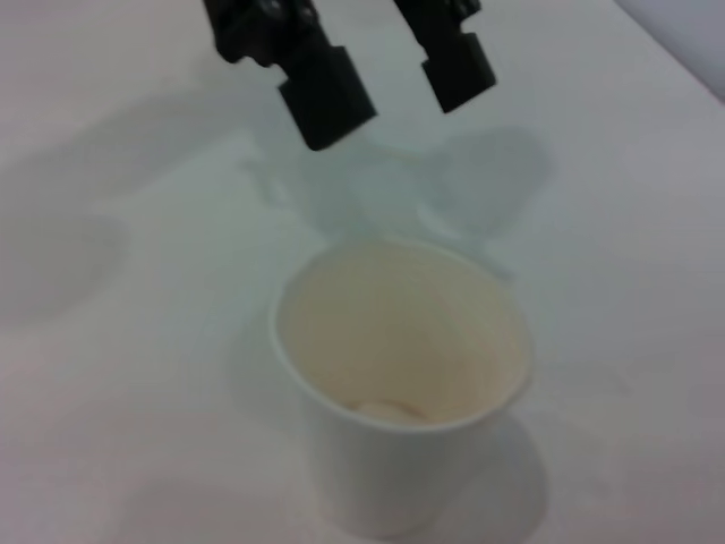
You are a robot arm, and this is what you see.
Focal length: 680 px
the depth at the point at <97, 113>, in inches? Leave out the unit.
16.1
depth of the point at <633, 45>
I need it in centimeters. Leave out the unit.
50.9
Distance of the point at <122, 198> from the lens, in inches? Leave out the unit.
14.1
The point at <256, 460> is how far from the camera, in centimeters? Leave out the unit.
25.8
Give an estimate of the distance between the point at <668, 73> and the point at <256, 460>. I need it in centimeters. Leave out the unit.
39.8
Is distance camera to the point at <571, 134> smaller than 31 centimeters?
no
